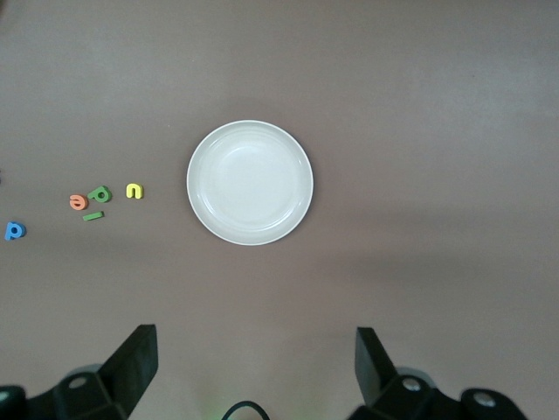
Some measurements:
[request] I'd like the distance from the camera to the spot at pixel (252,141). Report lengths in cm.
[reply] ~53.2 centimetres
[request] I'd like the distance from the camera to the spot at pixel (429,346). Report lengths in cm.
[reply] ~61.7 centimetres
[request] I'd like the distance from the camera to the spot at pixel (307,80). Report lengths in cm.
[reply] ~52.0 centimetres
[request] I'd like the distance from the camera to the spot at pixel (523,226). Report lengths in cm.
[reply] ~56.9 centimetres
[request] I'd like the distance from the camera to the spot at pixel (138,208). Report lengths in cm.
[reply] ~56.5 centimetres
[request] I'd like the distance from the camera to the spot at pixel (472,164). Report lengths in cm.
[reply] ~54.8 centimetres
